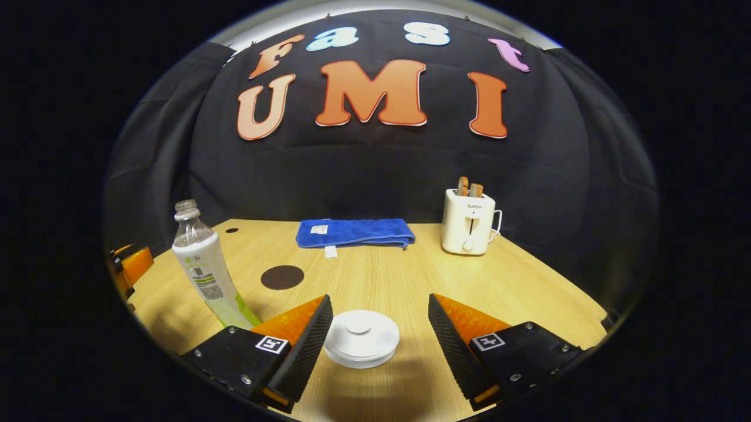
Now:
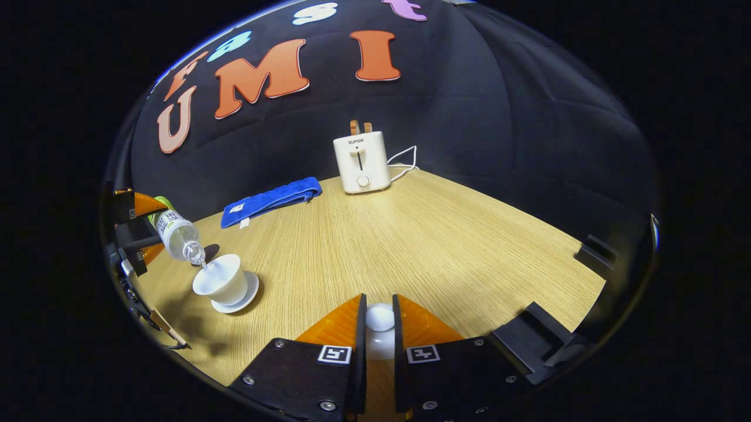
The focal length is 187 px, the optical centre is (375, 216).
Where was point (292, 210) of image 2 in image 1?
[388, 253]
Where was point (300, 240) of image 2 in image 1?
[415, 300]
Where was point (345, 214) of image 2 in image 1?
[452, 278]
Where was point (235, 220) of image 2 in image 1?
[318, 243]
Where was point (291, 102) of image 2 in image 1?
[403, 134]
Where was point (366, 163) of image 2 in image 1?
[476, 229]
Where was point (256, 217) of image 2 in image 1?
[344, 248]
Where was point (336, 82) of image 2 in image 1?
[451, 127]
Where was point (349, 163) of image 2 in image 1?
[461, 225]
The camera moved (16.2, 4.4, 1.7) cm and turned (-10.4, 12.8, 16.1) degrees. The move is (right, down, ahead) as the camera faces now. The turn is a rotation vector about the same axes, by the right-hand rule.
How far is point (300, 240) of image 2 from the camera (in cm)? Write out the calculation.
Match in image 1: (415, 300)
Lens distortion: too large to triangulate
Depth ≈ 29.7 cm
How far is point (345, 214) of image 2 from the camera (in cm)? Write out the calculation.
Match in image 1: (452, 278)
Lens distortion: too large to triangulate
Depth ≈ 37.3 cm
